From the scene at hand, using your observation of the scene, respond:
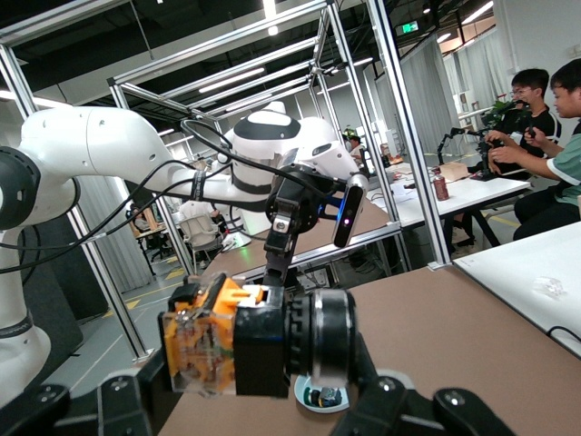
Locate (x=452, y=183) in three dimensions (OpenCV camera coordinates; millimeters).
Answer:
(1100, -246, 2414)

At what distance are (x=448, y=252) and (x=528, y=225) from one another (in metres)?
0.997

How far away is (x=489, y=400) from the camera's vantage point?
2.113 feet

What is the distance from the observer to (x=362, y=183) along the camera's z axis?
45.4 cm

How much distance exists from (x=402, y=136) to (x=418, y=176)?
14.5 centimetres

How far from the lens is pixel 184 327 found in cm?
11.1

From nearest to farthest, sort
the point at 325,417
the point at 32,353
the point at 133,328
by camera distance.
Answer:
the point at 32,353 → the point at 325,417 → the point at 133,328

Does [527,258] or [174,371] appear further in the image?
[527,258]

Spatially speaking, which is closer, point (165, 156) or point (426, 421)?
point (426, 421)

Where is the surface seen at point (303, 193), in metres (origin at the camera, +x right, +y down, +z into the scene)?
(0.014, -0.034, 0.464)

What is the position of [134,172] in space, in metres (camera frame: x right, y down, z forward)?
(-0.230, -0.069, 0.509)

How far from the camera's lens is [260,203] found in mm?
569

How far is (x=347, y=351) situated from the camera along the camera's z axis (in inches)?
4.49

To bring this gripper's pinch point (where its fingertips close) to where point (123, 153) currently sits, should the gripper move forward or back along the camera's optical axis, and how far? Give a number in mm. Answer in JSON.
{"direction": "forward", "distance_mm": 327}

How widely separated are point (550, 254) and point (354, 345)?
123.6cm

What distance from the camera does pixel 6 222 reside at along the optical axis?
0.455 metres

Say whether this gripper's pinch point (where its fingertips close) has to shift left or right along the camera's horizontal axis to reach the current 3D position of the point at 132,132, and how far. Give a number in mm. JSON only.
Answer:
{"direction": "left", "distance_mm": 218}

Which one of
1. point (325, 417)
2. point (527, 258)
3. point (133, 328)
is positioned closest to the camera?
point (325, 417)

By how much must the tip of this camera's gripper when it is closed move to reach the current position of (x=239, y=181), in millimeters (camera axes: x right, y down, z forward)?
(-73, -120, 385)

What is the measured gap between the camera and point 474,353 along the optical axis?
0.770m

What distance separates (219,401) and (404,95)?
1.047 metres

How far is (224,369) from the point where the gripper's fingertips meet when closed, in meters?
0.053

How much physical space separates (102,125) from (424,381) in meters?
0.765

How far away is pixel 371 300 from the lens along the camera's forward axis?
116.5 centimetres

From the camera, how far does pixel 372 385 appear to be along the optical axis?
4.41 inches

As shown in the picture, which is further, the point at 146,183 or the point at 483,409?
the point at 146,183

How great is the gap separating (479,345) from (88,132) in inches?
34.29
